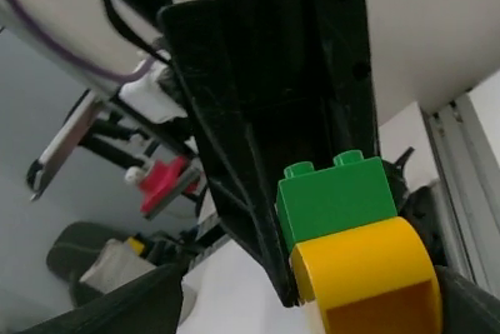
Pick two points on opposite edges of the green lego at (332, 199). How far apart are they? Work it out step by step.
Real size ≈ 1.9 cm
Endpoints: (323, 169), (342, 229)
Size in pixels = √((342 - 323)² + (229 - 169)²) = 63 px
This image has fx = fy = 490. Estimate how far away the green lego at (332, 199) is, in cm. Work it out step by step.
Distance from the camera = focal length · real size / size in pixels = 490 · 1.9 / 63 = 14.8 cm
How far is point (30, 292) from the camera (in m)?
2.67
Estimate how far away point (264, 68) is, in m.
0.21
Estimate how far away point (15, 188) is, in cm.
252.5
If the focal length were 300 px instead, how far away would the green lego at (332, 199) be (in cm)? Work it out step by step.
Distance from the camera = focal length · real size / size in pixels = 300 · 1.9 / 63 = 9.0 cm
